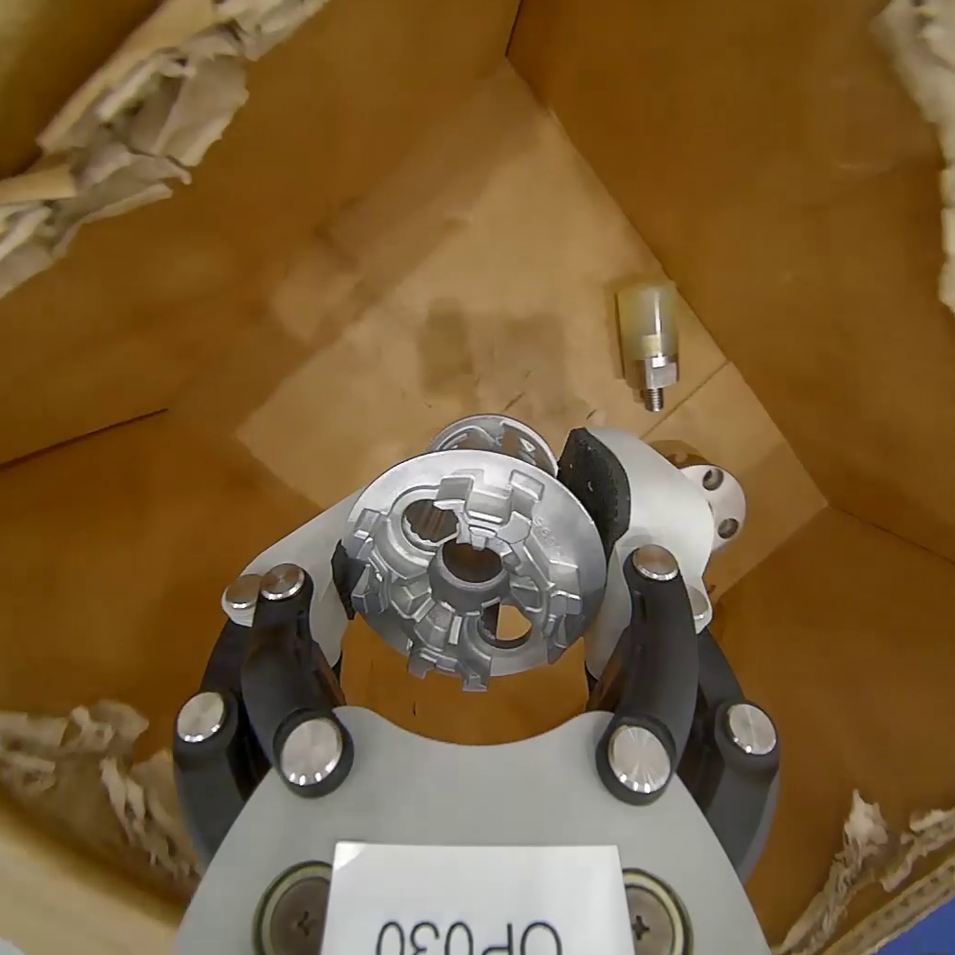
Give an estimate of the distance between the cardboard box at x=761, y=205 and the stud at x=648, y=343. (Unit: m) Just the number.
0.076
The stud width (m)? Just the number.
0.027
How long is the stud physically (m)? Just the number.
0.063
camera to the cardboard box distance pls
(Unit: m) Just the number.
0.133
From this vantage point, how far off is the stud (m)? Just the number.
0.203
